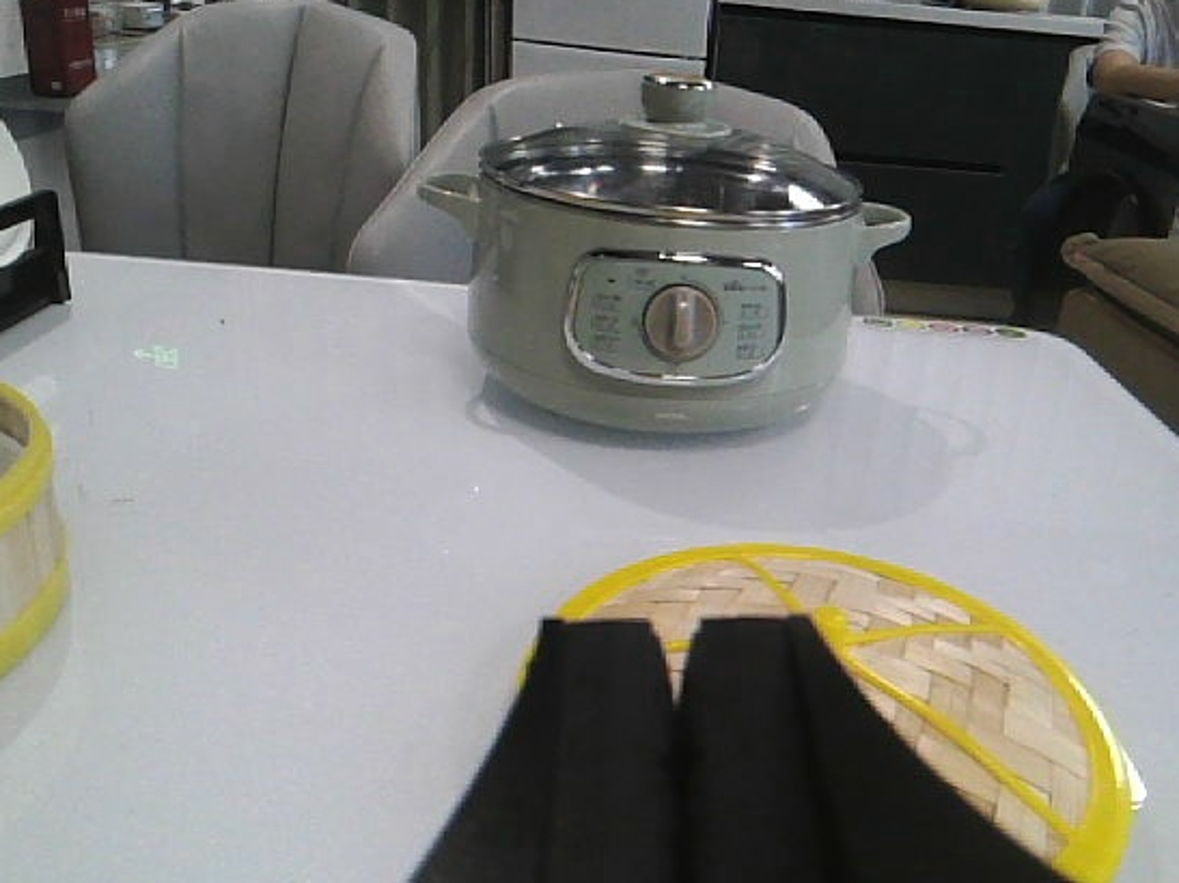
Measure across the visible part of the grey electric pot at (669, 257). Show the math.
Actual size ≈ 25.0 cm
Opposite edges: (481, 151), (829, 380)
Apparent size = √((829 − 481)² + (380 − 151)²) = 417 px
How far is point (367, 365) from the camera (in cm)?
70.6
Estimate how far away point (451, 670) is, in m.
0.419
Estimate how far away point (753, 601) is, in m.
0.417
